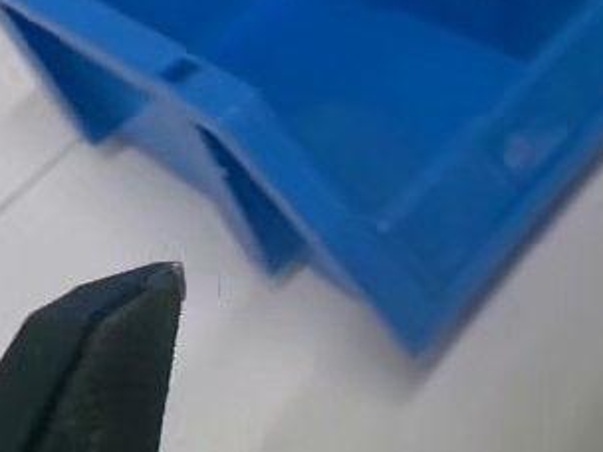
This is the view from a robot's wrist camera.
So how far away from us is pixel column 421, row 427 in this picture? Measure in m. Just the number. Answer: 0.190
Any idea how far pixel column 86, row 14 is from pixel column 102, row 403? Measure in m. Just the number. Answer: 0.139
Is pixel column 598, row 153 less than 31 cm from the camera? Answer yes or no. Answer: Yes.
